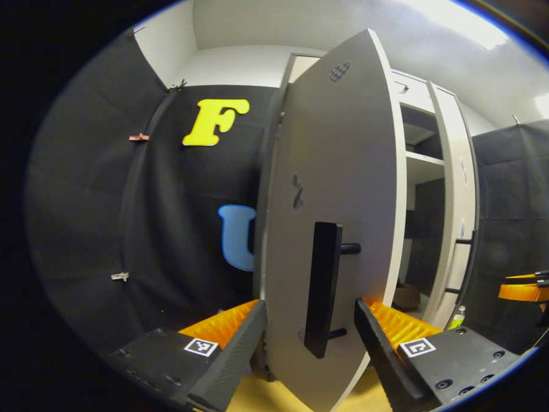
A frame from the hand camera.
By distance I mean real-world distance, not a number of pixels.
* **Euclidean distance point (194, 159) to point (198, 342):** 91 cm.
* **point (146, 249) to point (410, 85) straight line:** 126 cm.
* **point (409, 254) depth (from camera):** 56 cm.
* **direct distance point (225, 191)–point (409, 254):** 82 cm.
* **point (198, 342) z distance from camera:** 7 cm.
* **estimated depth of point (146, 249):** 78 cm.
